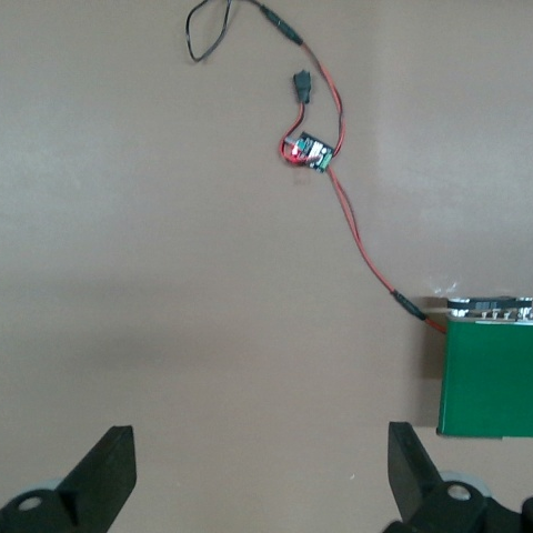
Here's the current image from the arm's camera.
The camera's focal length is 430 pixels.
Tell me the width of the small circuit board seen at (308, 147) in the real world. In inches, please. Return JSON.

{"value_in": 1.3}

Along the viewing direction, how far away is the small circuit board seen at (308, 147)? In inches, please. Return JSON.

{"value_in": 21.9}

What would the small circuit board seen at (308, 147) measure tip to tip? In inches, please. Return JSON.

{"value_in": 2.0}

